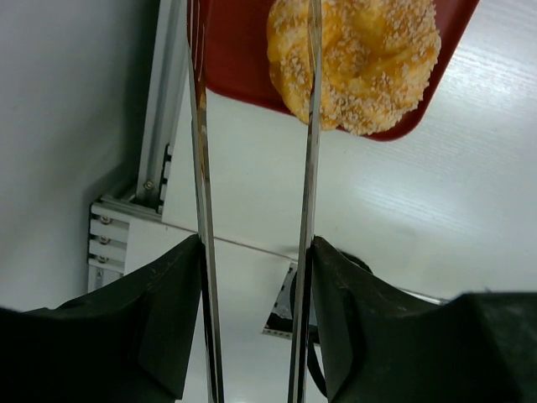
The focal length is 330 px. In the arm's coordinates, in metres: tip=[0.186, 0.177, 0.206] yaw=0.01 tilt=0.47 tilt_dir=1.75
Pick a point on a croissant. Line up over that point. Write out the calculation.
Croissant: at (381, 44)
Going straight down, the gripper lands at: (280, 141)
Error right in the image ≈ 0.074 m
Error up in the image ≈ 0.086 m
Image right, in the arm's axes = (cos(yaw), sin(yaw)) = (cos(0.01), sin(0.01)) = (1.000, 0.010)
Image up, in the arm's axes = (-sin(yaw), cos(yaw)) = (-0.010, 1.000)
Move = error right × image right + error up × image up = 0.074 × (1.000, 0.010) + 0.086 × (-0.010, 1.000) = (0.073, 0.087) m
Target = tip + move = (0.186, 0.177) + (0.073, 0.087) = (0.259, 0.264) m
Length of the move = √(0.073² + 0.087²) = 0.114 m
Lined up to begin with (within 0.02 m)? 0.114 ≥ 0.02, so no
